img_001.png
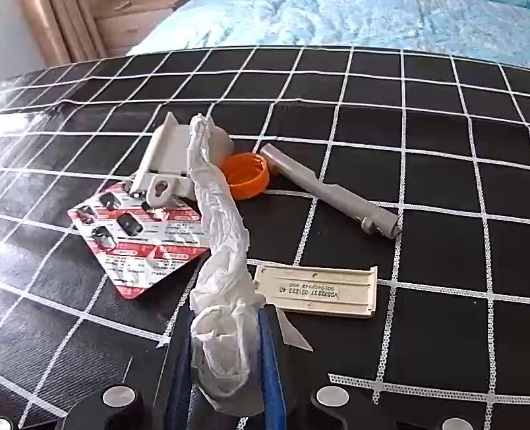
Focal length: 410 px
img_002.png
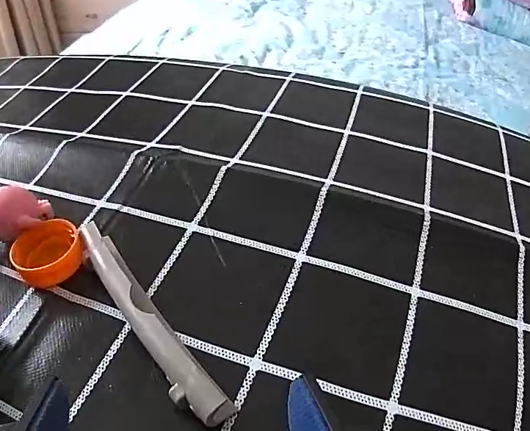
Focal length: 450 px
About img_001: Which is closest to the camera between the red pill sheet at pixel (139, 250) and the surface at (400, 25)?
red pill sheet at pixel (139, 250)
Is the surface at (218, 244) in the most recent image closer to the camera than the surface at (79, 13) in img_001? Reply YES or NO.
YES.
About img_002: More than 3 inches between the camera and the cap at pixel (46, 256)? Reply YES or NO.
YES.
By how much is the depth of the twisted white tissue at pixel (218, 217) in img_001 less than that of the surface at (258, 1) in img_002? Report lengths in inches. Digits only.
42
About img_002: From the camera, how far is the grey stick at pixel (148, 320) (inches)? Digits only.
6
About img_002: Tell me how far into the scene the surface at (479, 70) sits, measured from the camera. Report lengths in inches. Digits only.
36
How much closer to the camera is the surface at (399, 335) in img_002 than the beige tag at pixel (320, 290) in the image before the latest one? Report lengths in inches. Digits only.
1
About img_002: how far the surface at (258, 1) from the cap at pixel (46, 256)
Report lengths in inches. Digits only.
48
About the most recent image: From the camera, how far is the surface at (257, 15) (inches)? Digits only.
43
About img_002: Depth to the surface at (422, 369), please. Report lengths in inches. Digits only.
6
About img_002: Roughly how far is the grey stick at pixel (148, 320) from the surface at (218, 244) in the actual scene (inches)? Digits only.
2
